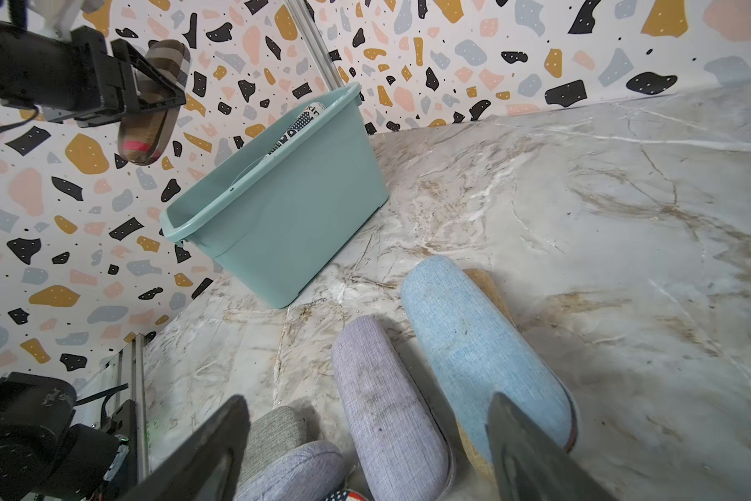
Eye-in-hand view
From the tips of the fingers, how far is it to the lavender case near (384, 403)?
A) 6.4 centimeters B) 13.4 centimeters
B) 13.4 centimeters
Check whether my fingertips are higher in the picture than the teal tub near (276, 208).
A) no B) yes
A) no
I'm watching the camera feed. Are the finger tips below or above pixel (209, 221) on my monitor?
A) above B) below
B) below
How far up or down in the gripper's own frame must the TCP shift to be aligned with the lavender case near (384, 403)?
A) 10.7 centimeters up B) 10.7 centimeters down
B) 10.7 centimeters down
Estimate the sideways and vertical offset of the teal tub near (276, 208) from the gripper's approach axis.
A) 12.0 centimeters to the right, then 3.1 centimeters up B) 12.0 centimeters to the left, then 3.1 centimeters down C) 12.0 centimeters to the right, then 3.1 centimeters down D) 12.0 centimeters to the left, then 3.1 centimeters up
B) 12.0 centimeters to the left, then 3.1 centimeters down
